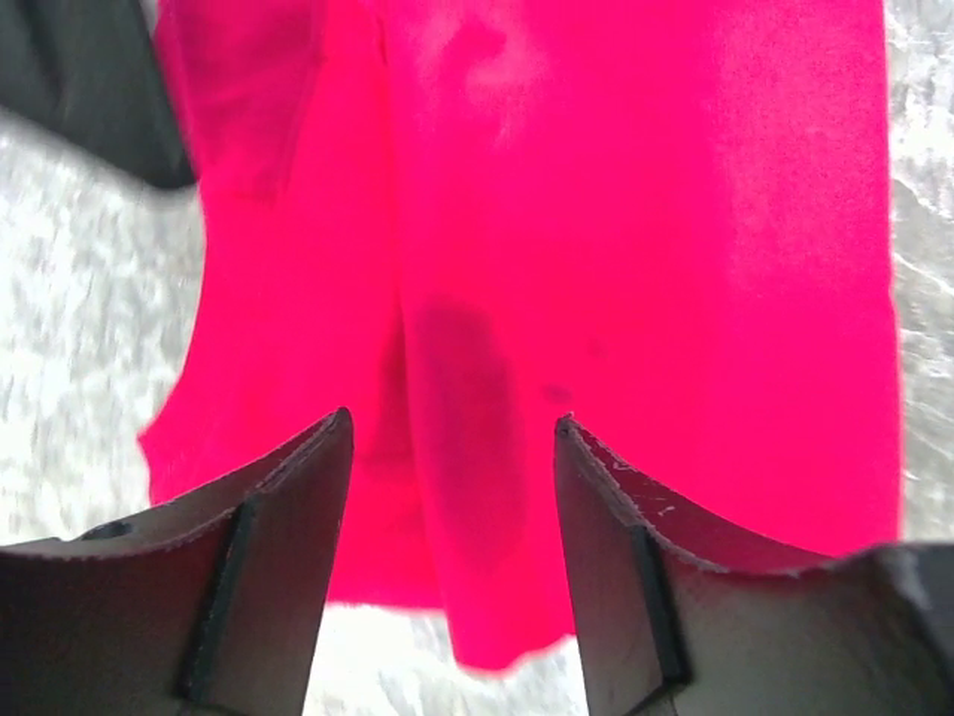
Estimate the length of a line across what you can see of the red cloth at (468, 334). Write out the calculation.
True size ≈ 25.3 cm
Edge pixels: (194, 334), (895, 334)
Apparent size = 895 - 194 = 701 px
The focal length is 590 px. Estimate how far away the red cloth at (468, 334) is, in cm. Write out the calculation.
Depth = focal length * true size / apparent size = 590 * 25.3 / 701 = 21.3 cm
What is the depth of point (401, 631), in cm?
22.6
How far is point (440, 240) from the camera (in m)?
0.202
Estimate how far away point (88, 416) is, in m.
0.227
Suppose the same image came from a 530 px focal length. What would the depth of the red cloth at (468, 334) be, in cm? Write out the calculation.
Depth = focal length * true size / apparent size = 530 * 25.3 / 701 = 19.1 cm
